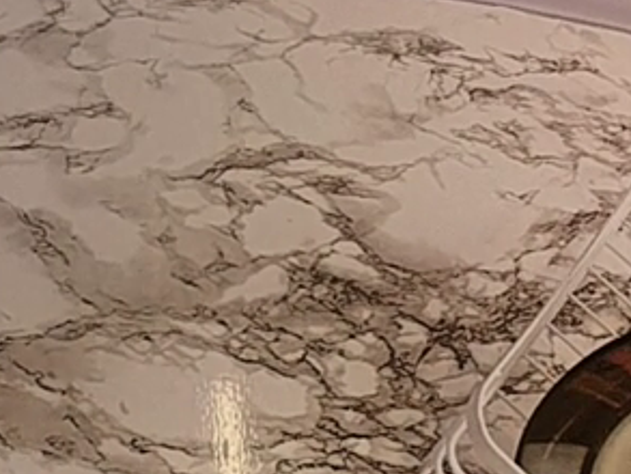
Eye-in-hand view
- depth at pixel (623,212): 492 mm
- camera-to-pixel (304,207) distance: 431 mm
- depth order pixel (209,65) vs pixel (237,380) - farther: Pixel (209,65)
- deeper object, pixel (222,397) vs pixel (610,113): Pixel (610,113)
- pixel (362,117) z distance from camera: 487 mm
- straight-line distance pixel (304,207) to pixel (610,113): 306 mm
